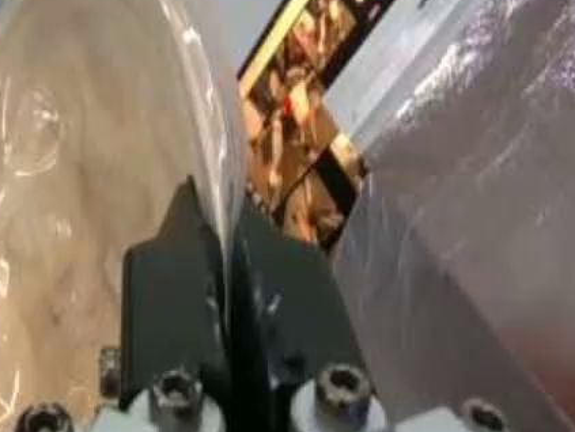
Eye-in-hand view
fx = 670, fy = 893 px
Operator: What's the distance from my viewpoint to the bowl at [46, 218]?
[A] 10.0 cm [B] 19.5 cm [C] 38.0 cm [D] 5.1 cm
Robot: B
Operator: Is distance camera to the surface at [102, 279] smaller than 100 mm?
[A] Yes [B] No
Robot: B
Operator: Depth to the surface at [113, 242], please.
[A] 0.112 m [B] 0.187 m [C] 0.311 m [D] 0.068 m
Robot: B
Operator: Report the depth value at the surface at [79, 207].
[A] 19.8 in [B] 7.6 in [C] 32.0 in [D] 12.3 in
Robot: B
